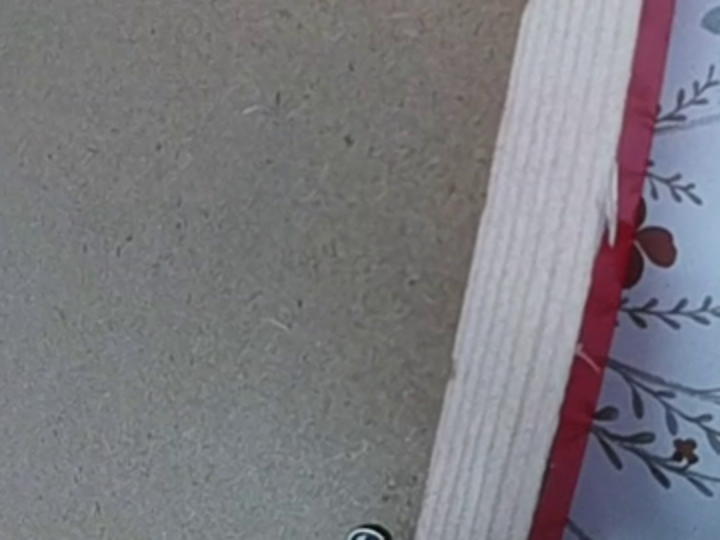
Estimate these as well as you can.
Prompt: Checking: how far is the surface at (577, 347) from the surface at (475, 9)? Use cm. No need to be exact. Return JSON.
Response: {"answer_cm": 6}

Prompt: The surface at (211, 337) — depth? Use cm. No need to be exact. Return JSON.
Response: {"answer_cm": 12}

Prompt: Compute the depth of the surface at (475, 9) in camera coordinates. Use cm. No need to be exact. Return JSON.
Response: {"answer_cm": 10}

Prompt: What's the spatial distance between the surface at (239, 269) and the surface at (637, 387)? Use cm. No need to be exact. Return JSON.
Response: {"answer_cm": 7}

